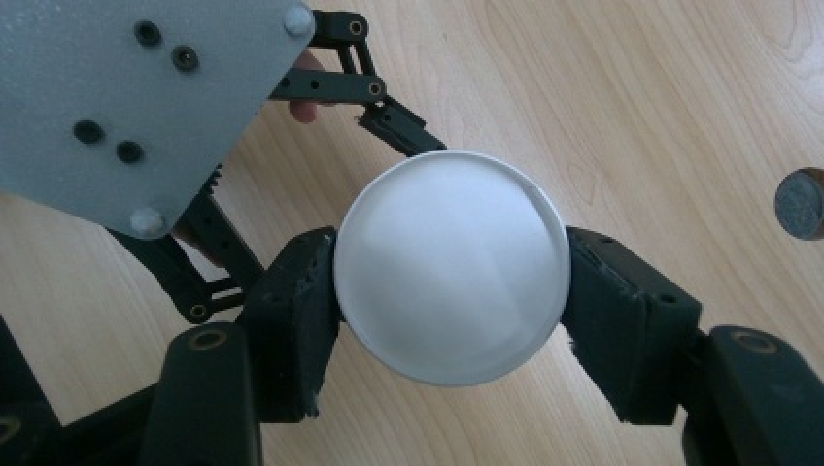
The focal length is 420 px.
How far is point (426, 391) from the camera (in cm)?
28.1
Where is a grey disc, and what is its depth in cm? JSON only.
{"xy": [801, 204], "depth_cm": 28.3}
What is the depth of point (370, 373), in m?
0.281
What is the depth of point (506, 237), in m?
0.094
